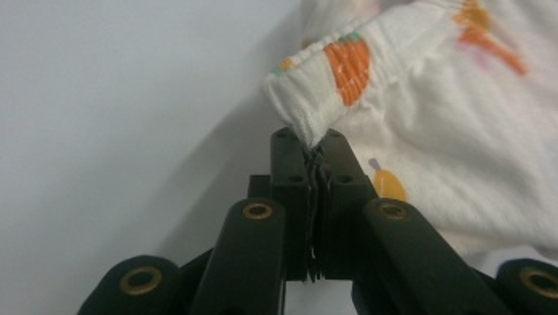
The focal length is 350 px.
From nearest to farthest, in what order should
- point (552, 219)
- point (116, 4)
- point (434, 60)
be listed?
point (552, 219) < point (434, 60) < point (116, 4)

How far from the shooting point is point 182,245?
0.12 metres

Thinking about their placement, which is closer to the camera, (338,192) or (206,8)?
(338,192)

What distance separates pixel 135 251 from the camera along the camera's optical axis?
0.374ft

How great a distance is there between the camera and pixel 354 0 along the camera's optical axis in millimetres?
138

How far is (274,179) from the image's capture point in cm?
8.3

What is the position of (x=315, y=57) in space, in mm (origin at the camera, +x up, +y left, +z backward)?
(30, -11, -102)

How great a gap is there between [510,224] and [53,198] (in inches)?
5.77

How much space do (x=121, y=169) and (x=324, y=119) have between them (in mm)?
74

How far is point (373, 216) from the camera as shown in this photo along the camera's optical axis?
2.81 inches

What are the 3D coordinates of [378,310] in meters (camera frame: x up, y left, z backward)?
(-0.030, -0.019, -0.068)

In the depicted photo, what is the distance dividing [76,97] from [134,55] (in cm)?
2.8

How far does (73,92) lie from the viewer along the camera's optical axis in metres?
0.13

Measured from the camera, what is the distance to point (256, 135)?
13.7 cm

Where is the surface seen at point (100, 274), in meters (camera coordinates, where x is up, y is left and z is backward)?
(-0.037, 0.057, -0.111)

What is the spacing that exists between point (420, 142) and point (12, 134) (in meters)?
0.15

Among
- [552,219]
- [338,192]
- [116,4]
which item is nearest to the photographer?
[338,192]

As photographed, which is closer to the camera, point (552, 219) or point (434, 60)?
point (552, 219)

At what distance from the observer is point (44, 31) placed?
0.14 metres

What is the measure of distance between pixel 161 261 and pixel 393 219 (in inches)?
1.77

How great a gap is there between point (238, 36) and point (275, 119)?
0.145ft

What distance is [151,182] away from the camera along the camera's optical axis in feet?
0.41

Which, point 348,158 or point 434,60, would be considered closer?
point 348,158
